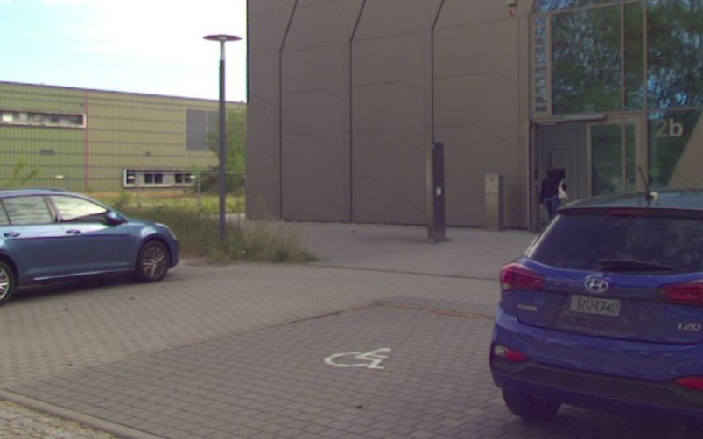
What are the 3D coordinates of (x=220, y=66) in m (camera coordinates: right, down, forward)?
(-2.57, -2.89, 16.79)

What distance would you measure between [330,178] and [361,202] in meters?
1.29

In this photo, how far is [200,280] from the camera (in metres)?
13.3

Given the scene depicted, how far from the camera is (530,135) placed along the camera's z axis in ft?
66.8

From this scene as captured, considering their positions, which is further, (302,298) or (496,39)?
(496,39)

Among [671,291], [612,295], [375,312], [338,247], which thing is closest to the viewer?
[671,291]

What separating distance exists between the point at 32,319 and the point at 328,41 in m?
15.7

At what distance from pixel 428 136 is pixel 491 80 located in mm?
2234

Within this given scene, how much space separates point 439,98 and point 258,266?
8.73 meters

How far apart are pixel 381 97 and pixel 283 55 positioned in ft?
13.2

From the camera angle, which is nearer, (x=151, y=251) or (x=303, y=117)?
(x=151, y=251)

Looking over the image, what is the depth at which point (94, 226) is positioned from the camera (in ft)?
40.4

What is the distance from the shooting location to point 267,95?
2589 cm

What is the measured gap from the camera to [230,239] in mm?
16838

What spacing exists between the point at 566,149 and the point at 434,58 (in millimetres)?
4050

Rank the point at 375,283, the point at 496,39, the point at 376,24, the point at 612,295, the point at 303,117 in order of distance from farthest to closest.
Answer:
the point at 303,117, the point at 376,24, the point at 496,39, the point at 375,283, the point at 612,295

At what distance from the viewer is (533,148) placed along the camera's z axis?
19.0 metres

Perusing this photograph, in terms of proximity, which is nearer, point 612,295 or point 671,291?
point 671,291

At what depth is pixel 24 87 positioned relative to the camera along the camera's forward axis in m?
78.0

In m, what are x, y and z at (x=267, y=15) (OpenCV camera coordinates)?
(-2.54, -6.01, 26.03)

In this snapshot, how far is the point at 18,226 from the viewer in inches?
447

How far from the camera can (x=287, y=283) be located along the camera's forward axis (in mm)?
12642

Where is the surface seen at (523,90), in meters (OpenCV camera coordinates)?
(4.03, -2.94, 20.41)
